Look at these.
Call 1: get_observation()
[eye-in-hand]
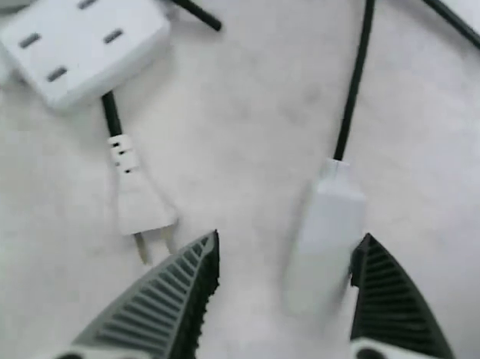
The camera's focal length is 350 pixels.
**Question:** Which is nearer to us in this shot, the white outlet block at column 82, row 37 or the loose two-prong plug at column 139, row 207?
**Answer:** white outlet block

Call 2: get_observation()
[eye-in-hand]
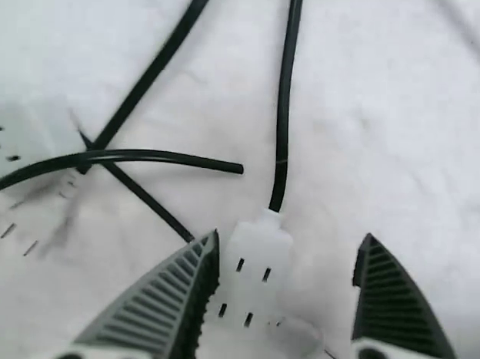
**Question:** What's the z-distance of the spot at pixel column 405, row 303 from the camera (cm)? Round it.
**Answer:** 9

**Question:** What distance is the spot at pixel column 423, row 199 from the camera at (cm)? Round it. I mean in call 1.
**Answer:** 14

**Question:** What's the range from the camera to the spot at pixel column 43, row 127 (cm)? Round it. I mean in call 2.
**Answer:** 15

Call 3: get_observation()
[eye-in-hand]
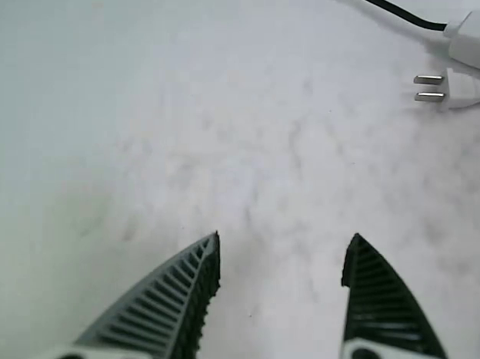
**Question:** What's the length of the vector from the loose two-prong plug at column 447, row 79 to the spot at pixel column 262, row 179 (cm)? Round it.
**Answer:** 12

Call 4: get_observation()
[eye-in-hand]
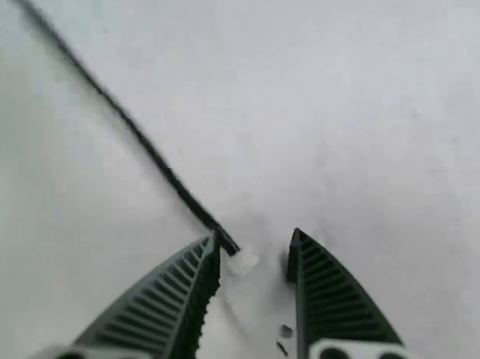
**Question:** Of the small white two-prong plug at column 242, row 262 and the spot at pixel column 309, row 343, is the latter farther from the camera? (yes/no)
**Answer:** No

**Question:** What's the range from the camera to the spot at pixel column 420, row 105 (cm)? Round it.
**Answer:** 14

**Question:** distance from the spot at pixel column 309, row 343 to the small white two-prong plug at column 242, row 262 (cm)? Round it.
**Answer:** 7

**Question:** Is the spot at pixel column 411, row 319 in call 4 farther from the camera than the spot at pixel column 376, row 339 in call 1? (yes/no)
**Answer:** Yes

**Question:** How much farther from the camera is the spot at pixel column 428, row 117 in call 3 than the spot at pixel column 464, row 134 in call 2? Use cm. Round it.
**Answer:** 5

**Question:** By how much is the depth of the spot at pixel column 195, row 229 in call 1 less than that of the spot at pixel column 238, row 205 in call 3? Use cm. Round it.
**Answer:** 5

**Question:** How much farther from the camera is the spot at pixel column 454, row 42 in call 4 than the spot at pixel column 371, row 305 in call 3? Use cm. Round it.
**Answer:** 5

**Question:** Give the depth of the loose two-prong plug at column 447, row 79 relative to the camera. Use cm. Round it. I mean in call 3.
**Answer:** 21

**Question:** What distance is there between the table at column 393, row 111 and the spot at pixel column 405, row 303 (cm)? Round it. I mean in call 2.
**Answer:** 9

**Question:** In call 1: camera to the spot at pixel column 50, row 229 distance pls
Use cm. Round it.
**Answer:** 15

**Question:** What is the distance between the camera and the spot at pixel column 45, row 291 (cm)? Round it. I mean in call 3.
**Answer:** 20

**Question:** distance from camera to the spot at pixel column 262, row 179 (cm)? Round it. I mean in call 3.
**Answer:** 21

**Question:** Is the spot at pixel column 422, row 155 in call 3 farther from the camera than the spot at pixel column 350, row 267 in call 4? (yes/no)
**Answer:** Yes

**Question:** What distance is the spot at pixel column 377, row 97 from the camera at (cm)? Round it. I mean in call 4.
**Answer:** 14

